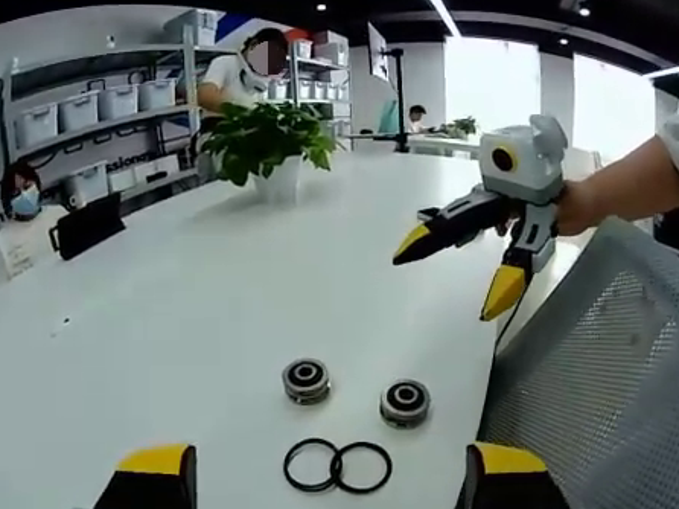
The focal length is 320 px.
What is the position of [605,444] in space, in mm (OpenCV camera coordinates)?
(164, 107, 120)

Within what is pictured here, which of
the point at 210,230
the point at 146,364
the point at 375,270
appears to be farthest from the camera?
the point at 210,230

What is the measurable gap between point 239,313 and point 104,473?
0.260 metres

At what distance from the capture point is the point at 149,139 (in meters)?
2.425

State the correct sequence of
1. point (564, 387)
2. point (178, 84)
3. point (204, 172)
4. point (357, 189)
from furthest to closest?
point (178, 84) → point (204, 172) → point (357, 189) → point (564, 387)

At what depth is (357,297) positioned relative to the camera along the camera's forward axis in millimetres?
417

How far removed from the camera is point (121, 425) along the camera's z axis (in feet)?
0.741

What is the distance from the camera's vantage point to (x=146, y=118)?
1938 mm

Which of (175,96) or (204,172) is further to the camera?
(175,96)

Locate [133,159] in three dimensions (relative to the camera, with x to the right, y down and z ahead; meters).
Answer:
(-1.781, -0.899, 2.318)

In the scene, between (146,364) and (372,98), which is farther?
(372,98)

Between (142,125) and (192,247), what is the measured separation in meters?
2.475

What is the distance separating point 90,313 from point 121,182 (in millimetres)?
2133

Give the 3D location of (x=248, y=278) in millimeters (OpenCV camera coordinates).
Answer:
(-140, 34, 484)

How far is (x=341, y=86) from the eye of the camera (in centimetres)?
426.6

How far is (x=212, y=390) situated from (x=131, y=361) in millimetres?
132

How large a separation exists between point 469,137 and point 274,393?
438.6 centimetres

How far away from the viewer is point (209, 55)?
233.2 cm

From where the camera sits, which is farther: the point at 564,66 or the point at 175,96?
the point at 564,66

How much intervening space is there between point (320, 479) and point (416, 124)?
16.033 feet

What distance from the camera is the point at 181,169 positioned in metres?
2.552

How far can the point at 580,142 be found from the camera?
150.56 inches

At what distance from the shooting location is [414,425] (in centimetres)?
23.1
